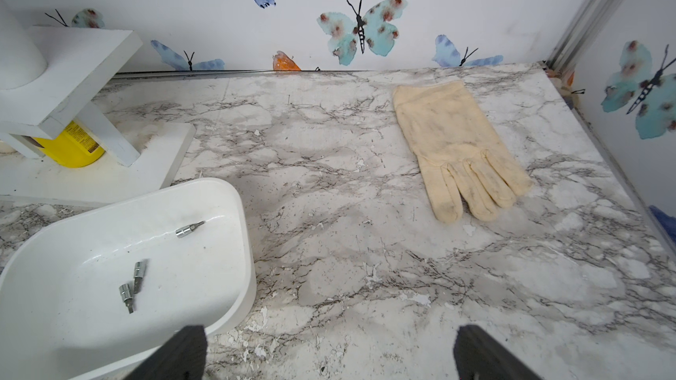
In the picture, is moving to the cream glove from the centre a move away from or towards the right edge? towards
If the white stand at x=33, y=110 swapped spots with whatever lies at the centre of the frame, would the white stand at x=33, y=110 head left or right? right
